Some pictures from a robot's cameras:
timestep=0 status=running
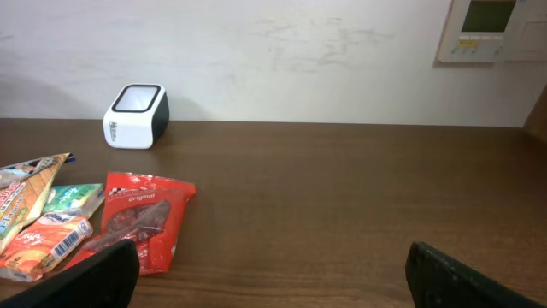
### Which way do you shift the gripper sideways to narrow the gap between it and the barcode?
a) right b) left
b) left

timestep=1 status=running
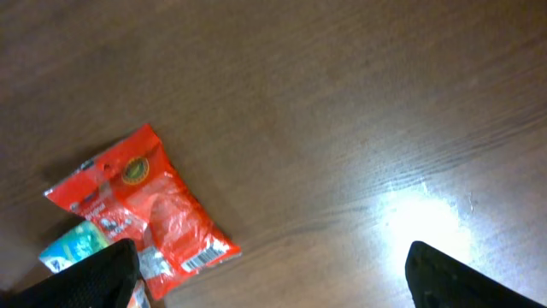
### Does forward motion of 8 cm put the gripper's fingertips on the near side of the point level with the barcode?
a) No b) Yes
b) Yes

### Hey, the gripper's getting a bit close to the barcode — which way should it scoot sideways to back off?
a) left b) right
b) right

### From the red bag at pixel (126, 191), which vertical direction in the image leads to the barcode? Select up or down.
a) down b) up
a) down

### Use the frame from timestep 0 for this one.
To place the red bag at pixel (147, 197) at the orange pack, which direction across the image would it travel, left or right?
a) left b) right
a) left

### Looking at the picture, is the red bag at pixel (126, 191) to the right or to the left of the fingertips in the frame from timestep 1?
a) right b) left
b) left

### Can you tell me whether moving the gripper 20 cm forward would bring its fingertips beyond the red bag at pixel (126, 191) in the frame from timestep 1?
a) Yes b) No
a) Yes

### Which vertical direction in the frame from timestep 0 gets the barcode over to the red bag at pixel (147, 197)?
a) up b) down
a) up

